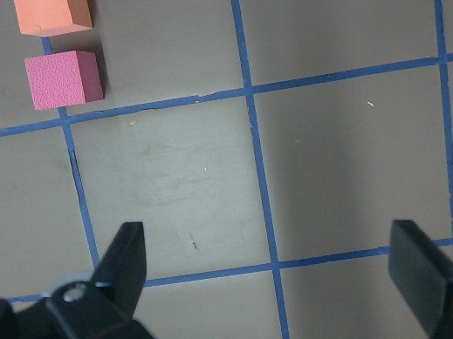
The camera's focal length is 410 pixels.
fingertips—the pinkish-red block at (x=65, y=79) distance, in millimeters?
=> ~376 millimeters
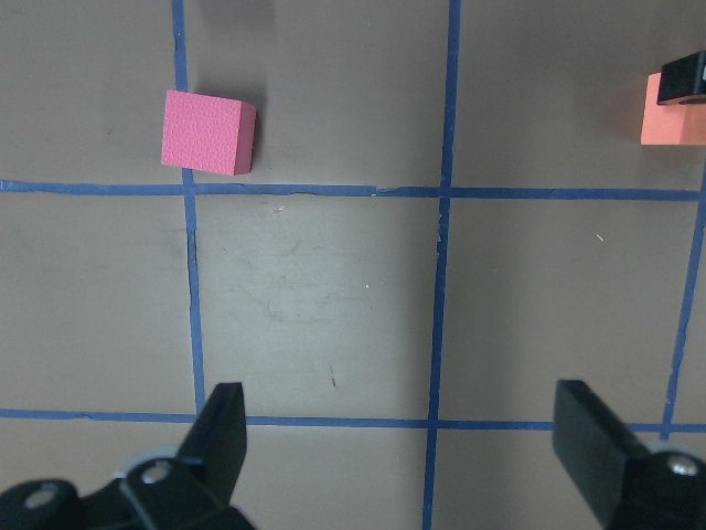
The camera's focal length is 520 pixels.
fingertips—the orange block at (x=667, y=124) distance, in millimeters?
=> ~403 millimeters
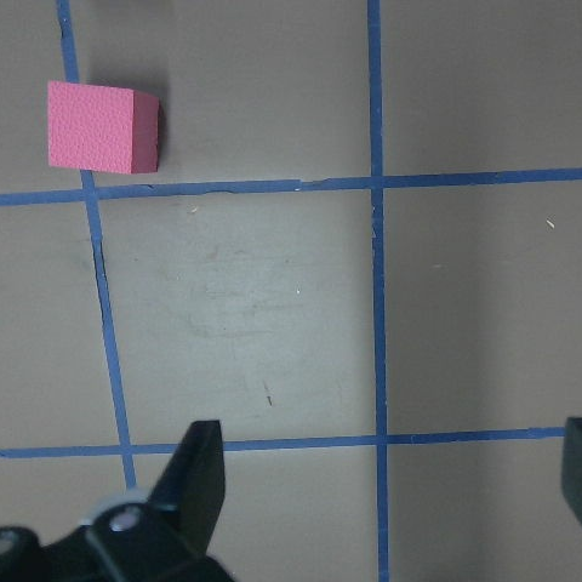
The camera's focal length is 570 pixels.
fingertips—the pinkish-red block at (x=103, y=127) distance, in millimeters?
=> ~346 millimeters
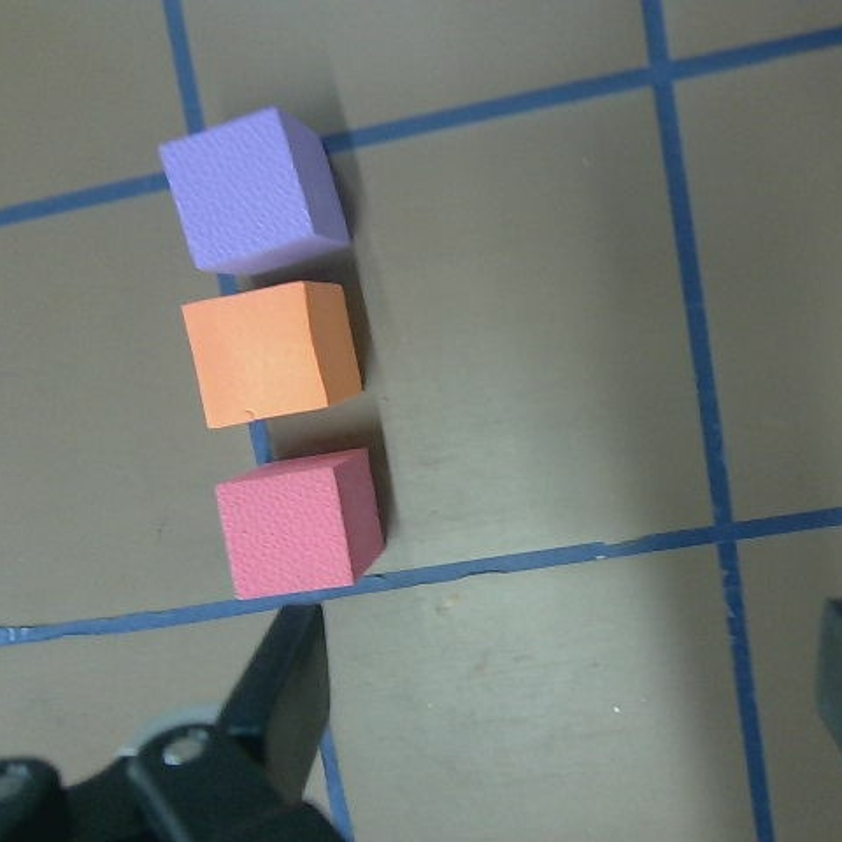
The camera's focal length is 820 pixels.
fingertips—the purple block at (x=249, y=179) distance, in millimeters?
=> ~293 millimeters
